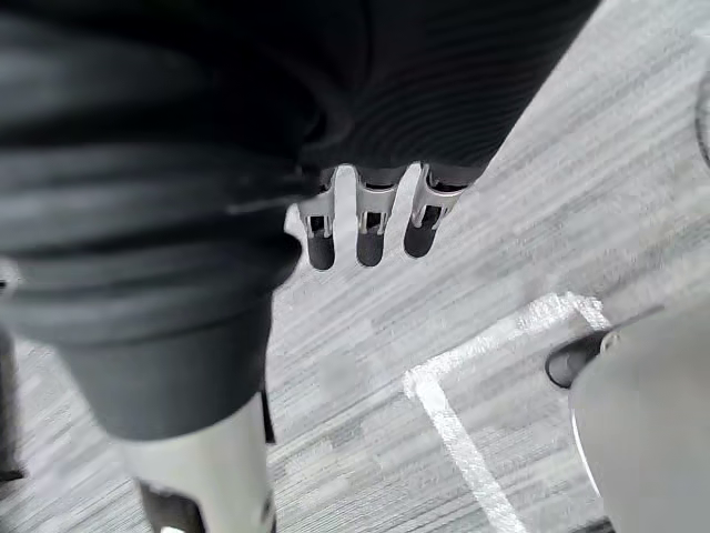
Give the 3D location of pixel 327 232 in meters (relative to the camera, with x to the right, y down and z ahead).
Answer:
(-0.008, -0.021, 0.151)

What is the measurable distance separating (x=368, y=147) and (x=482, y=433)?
565 millimetres

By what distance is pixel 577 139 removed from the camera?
51.7 centimetres

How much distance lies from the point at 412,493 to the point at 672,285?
496 mm

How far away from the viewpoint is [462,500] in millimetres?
529

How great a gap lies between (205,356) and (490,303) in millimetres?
546

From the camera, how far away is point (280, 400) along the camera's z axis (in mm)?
672

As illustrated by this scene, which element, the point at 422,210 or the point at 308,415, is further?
the point at 308,415

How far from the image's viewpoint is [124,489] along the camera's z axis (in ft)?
2.704

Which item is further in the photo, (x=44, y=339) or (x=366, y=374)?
(x=366, y=374)

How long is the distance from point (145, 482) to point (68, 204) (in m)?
0.050

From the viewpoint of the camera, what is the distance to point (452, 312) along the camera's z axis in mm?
557

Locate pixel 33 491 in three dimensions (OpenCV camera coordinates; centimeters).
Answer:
(-95.9, 65.0, 100.3)

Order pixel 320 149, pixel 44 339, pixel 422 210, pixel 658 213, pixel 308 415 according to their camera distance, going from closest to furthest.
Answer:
pixel 44 339 < pixel 320 149 < pixel 422 210 < pixel 658 213 < pixel 308 415

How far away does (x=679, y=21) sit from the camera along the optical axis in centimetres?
48.0

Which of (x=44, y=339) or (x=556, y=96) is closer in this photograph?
(x=44, y=339)

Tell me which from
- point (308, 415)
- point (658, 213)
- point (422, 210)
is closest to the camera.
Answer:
point (422, 210)

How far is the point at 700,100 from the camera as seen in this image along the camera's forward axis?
463 mm

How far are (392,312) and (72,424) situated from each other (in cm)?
99.1

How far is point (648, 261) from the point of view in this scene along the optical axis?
47.1 centimetres

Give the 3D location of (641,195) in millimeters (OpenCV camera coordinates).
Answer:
(427, -121, 482)

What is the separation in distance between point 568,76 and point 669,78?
0.135 meters

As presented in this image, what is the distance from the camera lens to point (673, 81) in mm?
478
